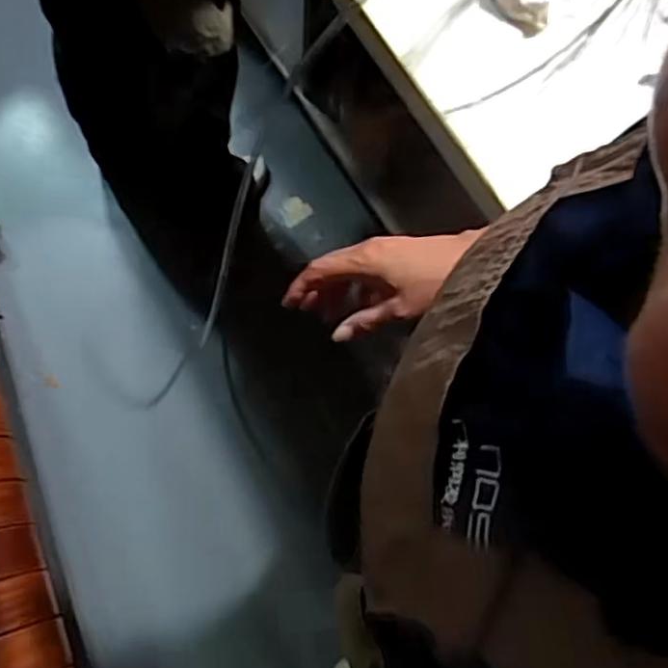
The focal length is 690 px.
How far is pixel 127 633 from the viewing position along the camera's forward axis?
1253 millimetres

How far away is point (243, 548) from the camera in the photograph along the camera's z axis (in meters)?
1.383

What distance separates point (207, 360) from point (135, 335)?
15.8 centimetres

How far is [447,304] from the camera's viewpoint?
32.3 centimetres

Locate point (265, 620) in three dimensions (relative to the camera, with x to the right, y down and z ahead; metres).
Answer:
(-0.133, 0.549, 1.338)

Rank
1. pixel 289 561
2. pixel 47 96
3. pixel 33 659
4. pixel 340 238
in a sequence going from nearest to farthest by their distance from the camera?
pixel 33 659 < pixel 289 561 < pixel 340 238 < pixel 47 96

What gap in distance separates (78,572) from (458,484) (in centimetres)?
119.7

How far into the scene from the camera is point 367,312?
51.6 cm

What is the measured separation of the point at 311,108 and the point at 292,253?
360 millimetres

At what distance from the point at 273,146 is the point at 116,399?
0.661m

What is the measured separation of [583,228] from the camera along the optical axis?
0.297 m

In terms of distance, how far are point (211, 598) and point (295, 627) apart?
0.559ft

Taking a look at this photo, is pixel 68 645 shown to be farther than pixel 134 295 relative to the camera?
No

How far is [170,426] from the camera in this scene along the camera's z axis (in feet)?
4.611

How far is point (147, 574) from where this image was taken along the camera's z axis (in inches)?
51.69

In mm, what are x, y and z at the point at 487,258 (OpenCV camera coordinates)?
(71, -35, 326)

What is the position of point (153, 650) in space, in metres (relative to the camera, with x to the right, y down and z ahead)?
(-0.330, 0.574, 1.258)

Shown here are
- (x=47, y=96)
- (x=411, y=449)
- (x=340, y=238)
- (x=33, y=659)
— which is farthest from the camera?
(x=47, y=96)

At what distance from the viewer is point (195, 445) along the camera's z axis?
1412 millimetres

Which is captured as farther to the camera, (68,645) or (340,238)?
(340,238)

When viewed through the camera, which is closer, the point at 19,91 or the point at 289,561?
the point at 289,561

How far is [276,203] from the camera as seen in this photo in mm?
1552

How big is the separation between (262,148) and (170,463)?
72.6 cm
